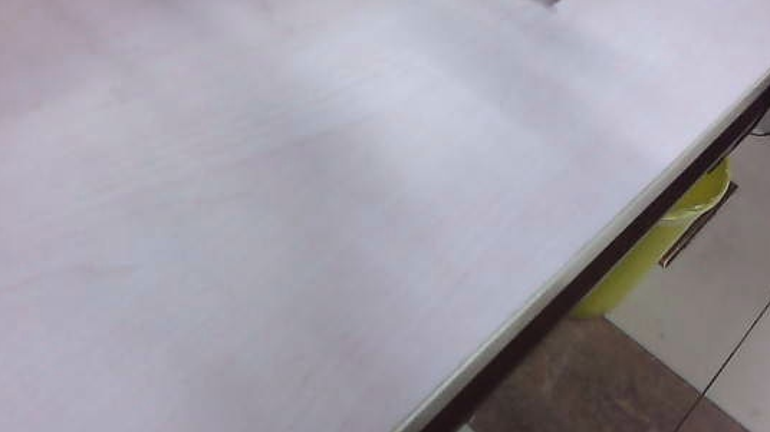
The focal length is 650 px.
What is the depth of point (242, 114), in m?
0.216
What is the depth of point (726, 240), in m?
1.106
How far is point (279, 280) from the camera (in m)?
0.179
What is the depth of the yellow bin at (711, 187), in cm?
90.6
